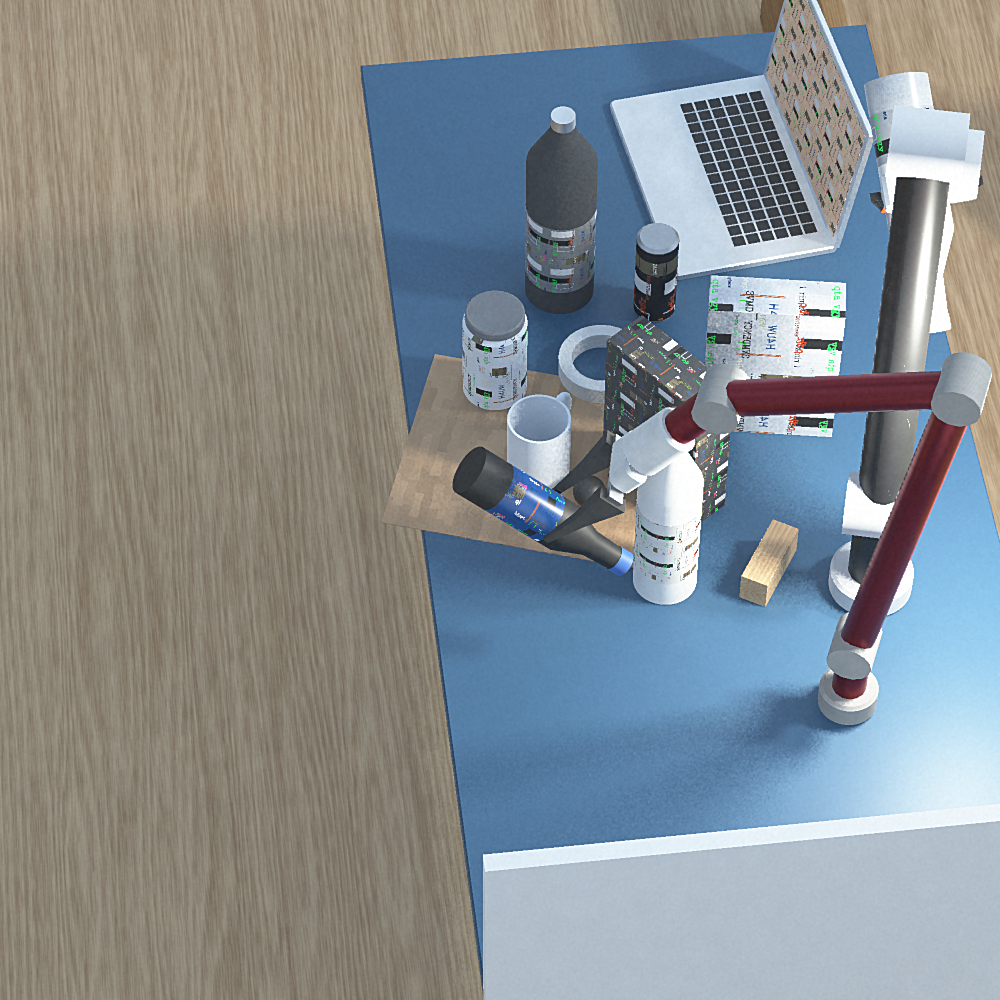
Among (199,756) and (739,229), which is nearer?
(739,229)

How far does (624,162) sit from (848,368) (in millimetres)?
449

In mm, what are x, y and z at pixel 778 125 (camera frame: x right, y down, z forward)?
(368, -494, 4783)

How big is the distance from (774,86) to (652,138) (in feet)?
0.599

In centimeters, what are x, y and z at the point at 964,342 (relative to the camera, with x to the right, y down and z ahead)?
(72.7, -24.7, 567.3)

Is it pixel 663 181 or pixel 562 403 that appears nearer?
pixel 562 403

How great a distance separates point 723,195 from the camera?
185.11 inches

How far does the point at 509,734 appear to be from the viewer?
4183 mm

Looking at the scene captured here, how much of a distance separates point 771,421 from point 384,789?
99.4 cm

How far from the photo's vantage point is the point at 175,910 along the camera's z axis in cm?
501.6

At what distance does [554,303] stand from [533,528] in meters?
0.567

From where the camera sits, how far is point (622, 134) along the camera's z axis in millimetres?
4773

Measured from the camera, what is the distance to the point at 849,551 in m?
4.307

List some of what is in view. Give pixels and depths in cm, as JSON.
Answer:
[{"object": "block", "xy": [768, 563], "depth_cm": 428.7}, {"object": "box", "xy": [777, 338], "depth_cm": 432.8}]

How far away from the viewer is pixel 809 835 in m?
3.622

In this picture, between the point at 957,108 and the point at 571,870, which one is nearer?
the point at 571,870

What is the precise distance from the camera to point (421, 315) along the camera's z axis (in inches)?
180.62

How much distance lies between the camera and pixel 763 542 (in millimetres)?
4307
